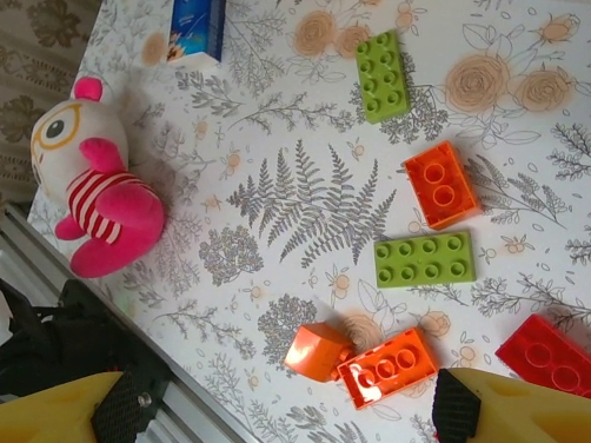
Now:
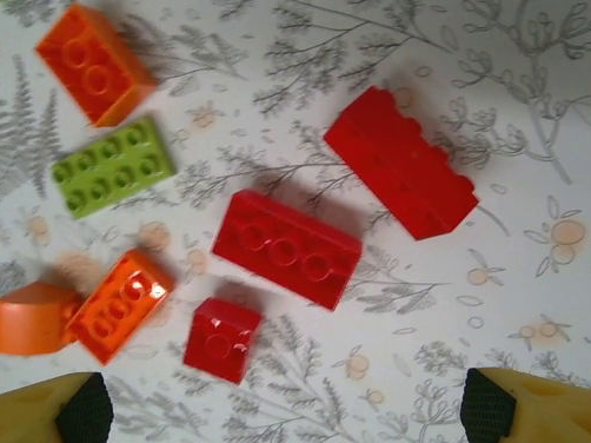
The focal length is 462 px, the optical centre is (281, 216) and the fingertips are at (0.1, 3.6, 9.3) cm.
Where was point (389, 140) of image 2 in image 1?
out of view
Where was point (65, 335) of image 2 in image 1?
[334, 372]
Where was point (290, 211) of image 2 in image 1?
[577, 346]
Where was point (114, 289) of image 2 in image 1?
[389, 352]
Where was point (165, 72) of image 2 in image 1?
[492, 202]
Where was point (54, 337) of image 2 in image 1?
[327, 370]
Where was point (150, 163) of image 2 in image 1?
[460, 266]
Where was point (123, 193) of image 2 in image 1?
[424, 281]
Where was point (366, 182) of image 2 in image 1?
out of view
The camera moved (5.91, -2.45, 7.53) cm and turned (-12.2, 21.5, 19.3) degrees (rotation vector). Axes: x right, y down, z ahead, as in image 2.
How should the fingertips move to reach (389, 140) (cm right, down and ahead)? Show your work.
Same point in image 1: out of view, so can't triangulate
Depth ~ 18.1 cm
Right of the camera = (x - centre x) * depth / focal length = (389 - 281) * 18.1 / 462 = 4.2 cm
Down from the camera = (y - centre y) * depth / focal length = (140 - 216) * 18.1 / 462 = -3.0 cm
From the fingertips = (right, down, depth) - fingertips = (4.2, -3.0, 18.1) - (0.1, 3.6, 9.3) = (4.1, -6.6, 8.8) cm
Between the fingers? no
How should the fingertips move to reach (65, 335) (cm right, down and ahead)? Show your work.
Same point in image 1: (334, 372)
Lens distortion: small
Without the rotation = (334, 372) rotated by (12.2, -21.5, -19.3) degrees = (193, 274)
Disparity in x = 193 - 65 = 128 px
Pixels from centre = 193 - 281 = -88 px
Depth = (focal length * move right - pixels from centre * move ahead) / disparity = (462 * 5.91 - (-88) * 7.53) / 128 = (2730.42 - (-662.64)) / 128 = 3393.06 / 128 = 26.5 cm
Right of the camera = (x - centre x) * depth / focal length = (65 - 281) * 26.5 / 462 = -12.4 cm
Down from the camera = (y - centre y) * depth / focal length = (335 - 216) * 26.5 / 462 = 6.8 cm
From the fingertips = (right, down, depth) - fingertips = (-12.4, 6.8, 26.5) - (0.1, 3.6, 9.3) = (-12.5, 3.2, 17.2) cm
Between the fingers? no
